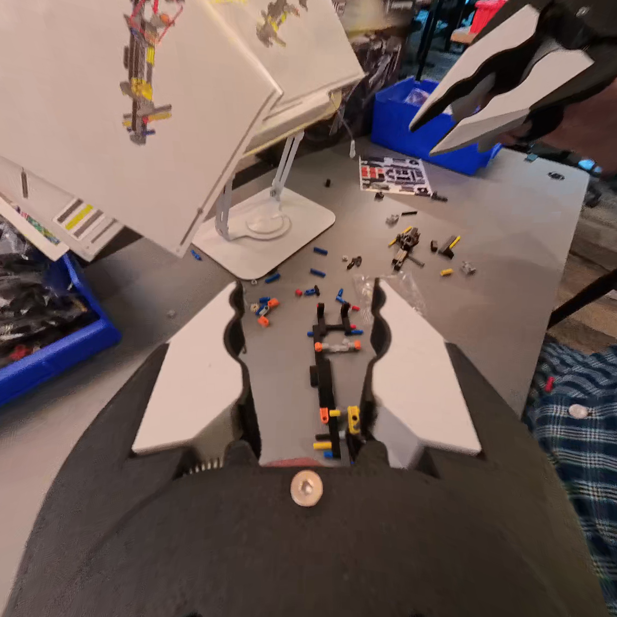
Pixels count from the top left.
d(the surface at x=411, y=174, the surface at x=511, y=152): 31.9 centimetres
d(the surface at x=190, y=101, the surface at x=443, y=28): 575.4 centimetres
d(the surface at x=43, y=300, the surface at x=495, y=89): 46.7 centimetres
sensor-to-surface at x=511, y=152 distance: 67.1 centimetres
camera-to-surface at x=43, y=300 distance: 26.1 centimetres
